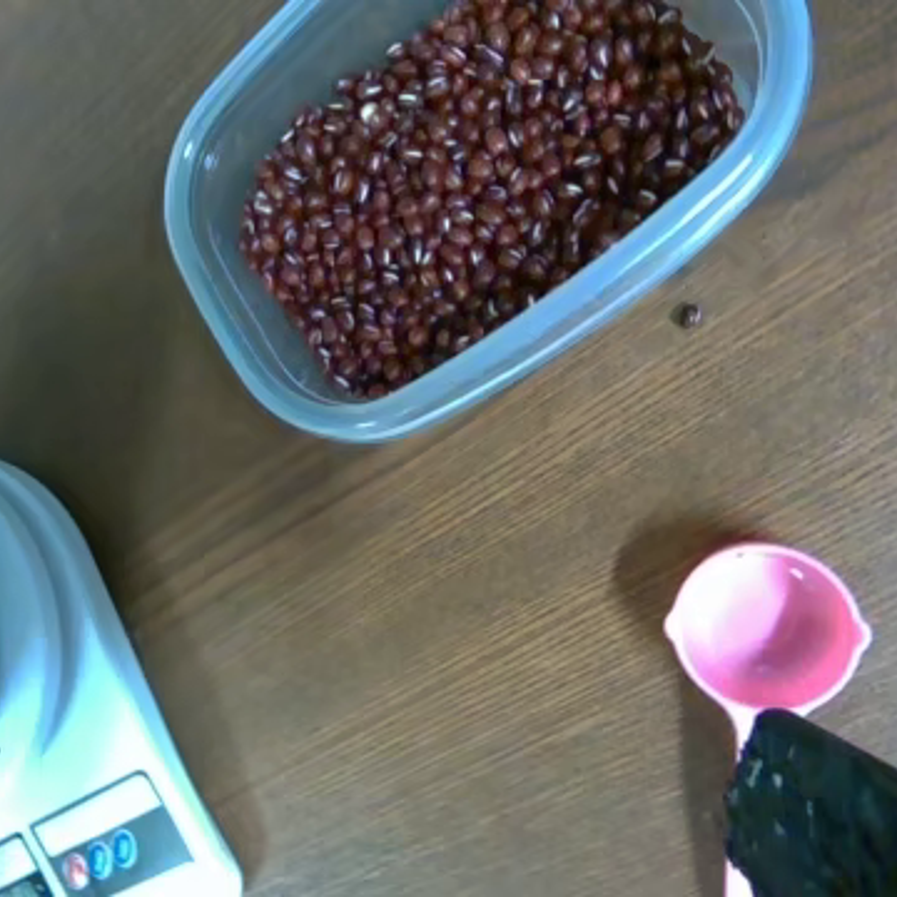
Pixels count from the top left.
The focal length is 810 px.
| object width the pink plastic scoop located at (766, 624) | 1.8 inches |
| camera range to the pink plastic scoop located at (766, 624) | 8.8 inches |
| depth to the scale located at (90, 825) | 12.3 inches |
